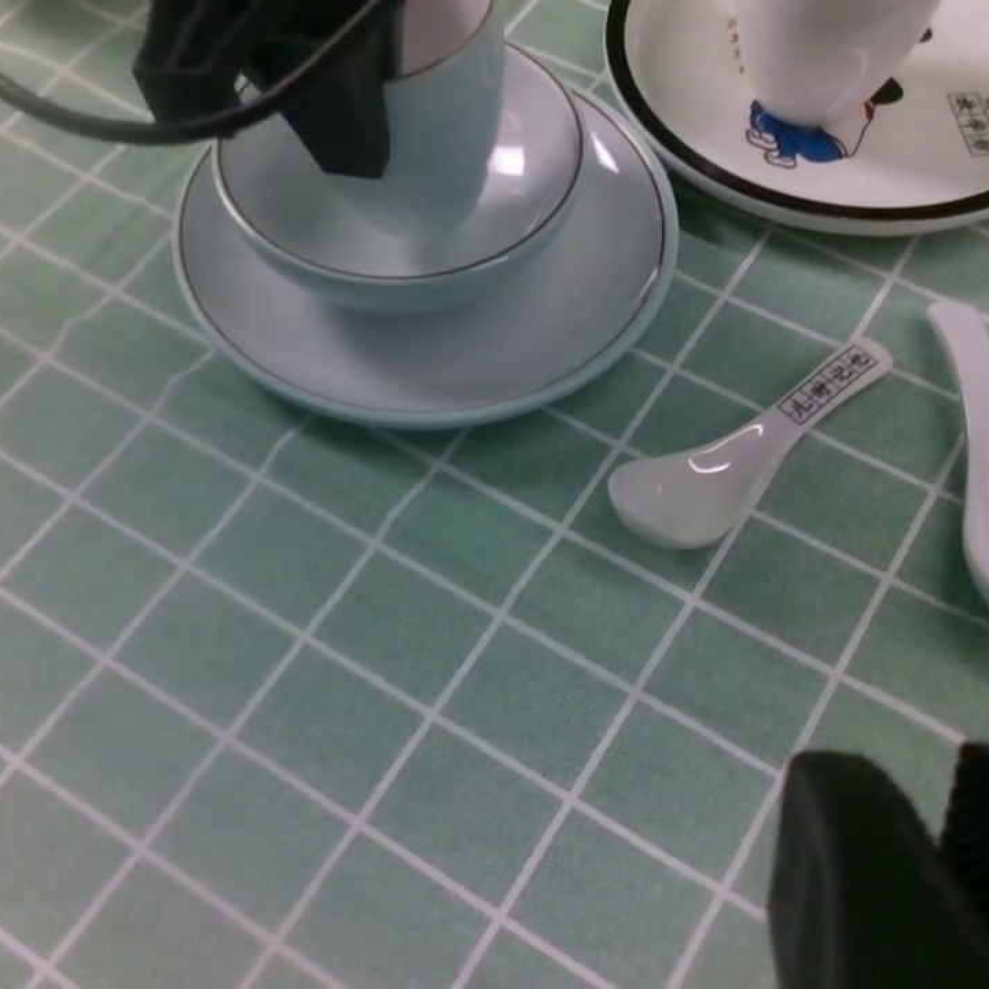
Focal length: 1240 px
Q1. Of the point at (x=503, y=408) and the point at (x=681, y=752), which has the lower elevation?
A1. The point at (x=681, y=752) is lower.

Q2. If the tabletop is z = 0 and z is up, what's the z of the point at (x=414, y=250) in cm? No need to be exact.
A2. Its height is 3 cm.

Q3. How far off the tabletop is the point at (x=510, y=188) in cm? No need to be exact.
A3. Its height is 4 cm.

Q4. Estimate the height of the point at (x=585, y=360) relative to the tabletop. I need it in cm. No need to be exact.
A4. It's 2 cm up.

